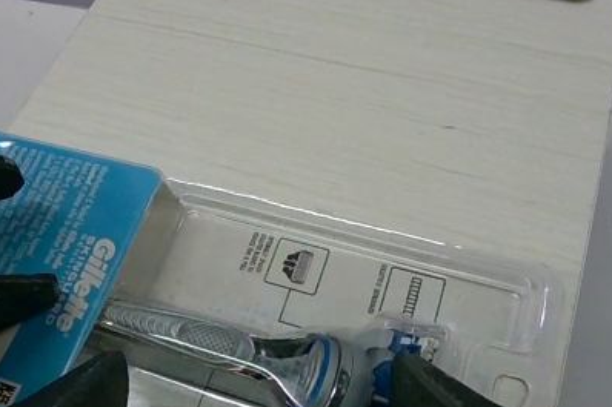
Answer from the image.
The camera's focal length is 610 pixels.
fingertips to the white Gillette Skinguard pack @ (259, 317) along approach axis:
2.3 centimeters
